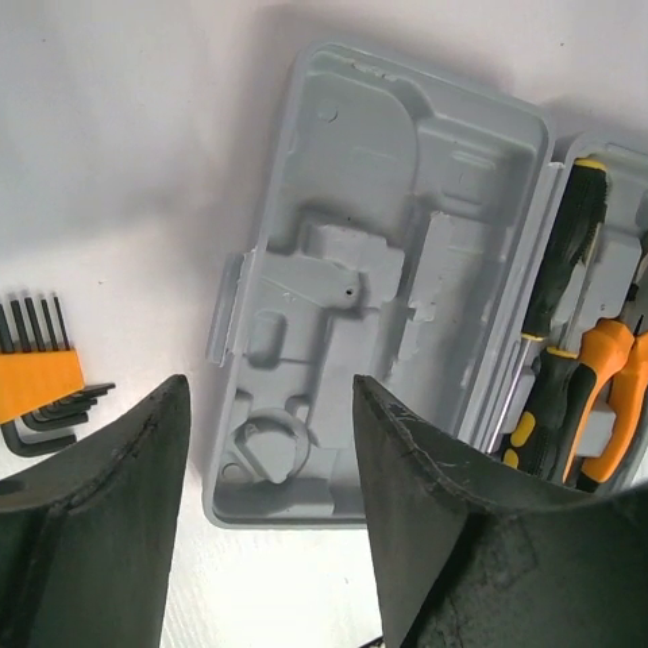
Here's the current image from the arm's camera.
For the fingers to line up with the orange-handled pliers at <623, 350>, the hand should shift one hundred seventy-nine millimetres to the right.
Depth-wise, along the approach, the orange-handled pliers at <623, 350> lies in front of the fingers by seventy-eight millimetres.
